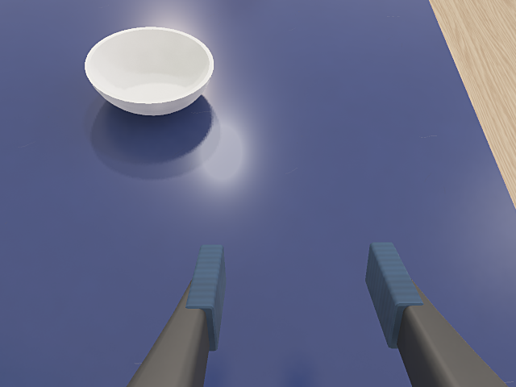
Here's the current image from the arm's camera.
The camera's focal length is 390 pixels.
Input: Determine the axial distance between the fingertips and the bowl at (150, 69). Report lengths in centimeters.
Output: approximately 20.4 centimeters
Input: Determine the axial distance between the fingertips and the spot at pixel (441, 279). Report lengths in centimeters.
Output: approximately 6.7 centimeters
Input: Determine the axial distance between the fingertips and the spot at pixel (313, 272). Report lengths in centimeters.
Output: approximately 6.4 centimeters
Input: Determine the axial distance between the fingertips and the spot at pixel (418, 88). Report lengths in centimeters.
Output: approximately 22.7 centimeters
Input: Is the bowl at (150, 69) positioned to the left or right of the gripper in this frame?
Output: left
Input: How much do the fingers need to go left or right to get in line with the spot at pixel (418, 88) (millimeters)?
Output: 122 millimeters right
